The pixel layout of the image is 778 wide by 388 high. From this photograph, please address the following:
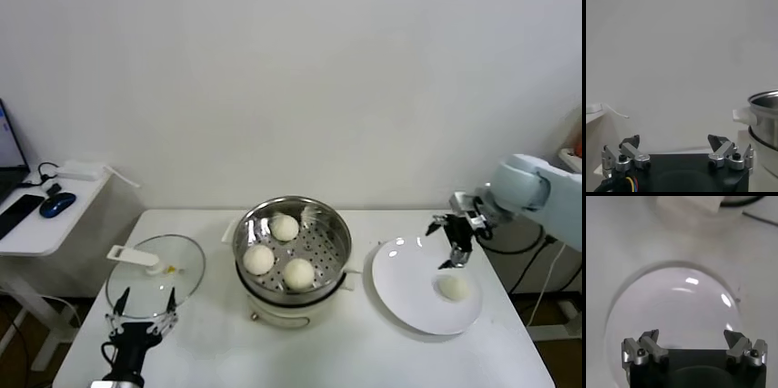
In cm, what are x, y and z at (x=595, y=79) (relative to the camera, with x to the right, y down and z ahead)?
(-35.3, -6.5, 66.4)

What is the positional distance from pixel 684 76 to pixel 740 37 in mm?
244

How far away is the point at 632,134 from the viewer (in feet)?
2.28

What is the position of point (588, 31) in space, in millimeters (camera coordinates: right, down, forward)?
(-367, -254, 641)

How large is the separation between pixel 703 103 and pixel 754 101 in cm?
26.2

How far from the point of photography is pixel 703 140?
694 mm

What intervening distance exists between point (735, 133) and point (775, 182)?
0.36 meters

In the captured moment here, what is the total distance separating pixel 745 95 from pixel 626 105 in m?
0.47

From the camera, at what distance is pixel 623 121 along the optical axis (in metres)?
0.69

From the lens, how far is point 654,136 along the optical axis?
2.278ft

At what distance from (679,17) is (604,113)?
1.555 ft

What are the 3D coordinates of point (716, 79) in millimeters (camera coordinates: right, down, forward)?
(127, -62, 664)

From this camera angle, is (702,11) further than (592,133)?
No

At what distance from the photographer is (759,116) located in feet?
1.11

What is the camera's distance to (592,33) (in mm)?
642

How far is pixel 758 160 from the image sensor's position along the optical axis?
37.7 cm

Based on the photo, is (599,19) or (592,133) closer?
(599,19)

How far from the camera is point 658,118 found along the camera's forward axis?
0.68m

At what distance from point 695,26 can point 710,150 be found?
468 millimetres

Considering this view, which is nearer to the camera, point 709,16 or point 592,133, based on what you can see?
point 709,16

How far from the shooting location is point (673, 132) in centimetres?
69.1
